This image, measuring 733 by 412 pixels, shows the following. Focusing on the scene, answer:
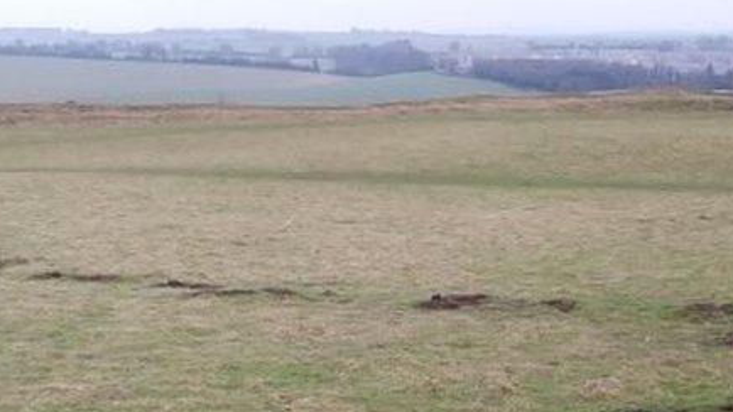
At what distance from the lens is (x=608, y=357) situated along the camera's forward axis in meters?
10.7

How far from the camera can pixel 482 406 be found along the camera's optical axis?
9211 millimetres

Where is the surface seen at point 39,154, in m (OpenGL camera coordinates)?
(-7.87, 1.22, -30.49)

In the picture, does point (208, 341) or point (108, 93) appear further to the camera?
point (108, 93)

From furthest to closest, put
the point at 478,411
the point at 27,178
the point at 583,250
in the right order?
the point at 27,178 > the point at 583,250 > the point at 478,411

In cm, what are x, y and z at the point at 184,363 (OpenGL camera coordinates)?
(-154, -135, -1056)

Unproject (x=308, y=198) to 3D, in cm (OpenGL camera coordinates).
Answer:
(-104, 13, -2246)

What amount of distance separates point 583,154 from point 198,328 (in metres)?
17.5

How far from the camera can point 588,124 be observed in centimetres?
3366

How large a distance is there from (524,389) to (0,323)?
5.47 metres

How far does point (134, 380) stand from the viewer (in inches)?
395

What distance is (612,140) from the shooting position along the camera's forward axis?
1164 inches

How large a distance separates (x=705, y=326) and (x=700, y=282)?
2171 mm

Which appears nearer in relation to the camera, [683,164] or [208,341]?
[208,341]

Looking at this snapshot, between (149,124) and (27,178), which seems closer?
(27,178)

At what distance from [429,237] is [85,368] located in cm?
802

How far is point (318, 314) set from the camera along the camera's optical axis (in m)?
12.6

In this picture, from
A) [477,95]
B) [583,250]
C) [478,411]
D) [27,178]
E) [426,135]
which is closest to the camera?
[478,411]

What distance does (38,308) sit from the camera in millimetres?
13027

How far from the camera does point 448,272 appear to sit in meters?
14.8

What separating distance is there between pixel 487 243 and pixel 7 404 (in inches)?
351

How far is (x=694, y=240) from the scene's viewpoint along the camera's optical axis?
663 inches

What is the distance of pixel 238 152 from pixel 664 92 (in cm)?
1609
